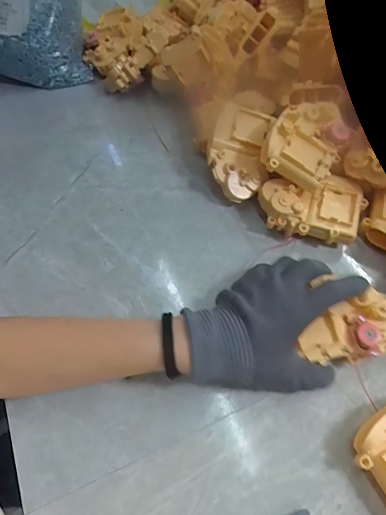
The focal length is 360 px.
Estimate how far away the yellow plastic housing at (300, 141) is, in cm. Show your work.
Opposite edges: (308, 102), (308, 191)
Physical size ≈ 9.1 cm
Size in the image = 191 - 102 = 89 px
Depth = focal length · physical size / size in the image = 360 · 9.1 / 89 = 36.8 cm
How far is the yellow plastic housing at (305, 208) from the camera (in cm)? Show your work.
Opposite edges: (257, 194), (360, 216)
Physical size ≈ 10.8 cm
Size in the image = √((360 - 257)² + (216 - 194)²) = 105 px
Depth = focal length · physical size / size in the image = 360 · 10.8 / 105 = 37.0 cm
